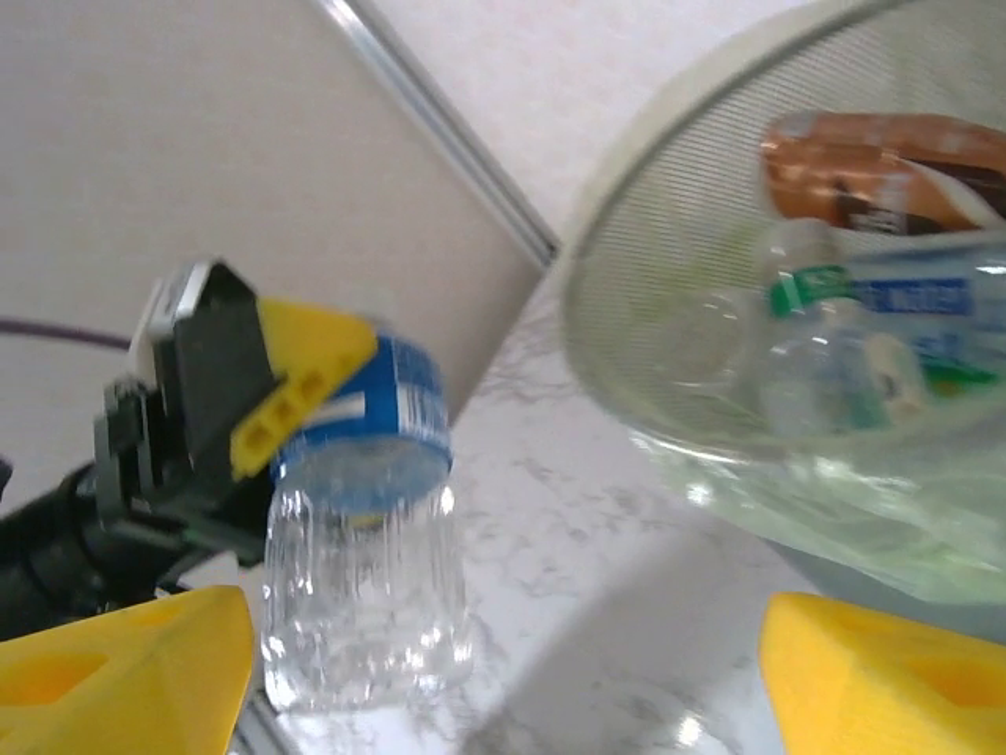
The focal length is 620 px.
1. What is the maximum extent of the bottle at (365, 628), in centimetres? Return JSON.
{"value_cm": 9.8}
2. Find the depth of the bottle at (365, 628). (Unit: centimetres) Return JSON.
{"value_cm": 17.7}
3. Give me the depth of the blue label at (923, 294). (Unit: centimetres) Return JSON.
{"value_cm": 28.3}
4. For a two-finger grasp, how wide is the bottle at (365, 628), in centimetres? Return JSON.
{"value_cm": 5.8}
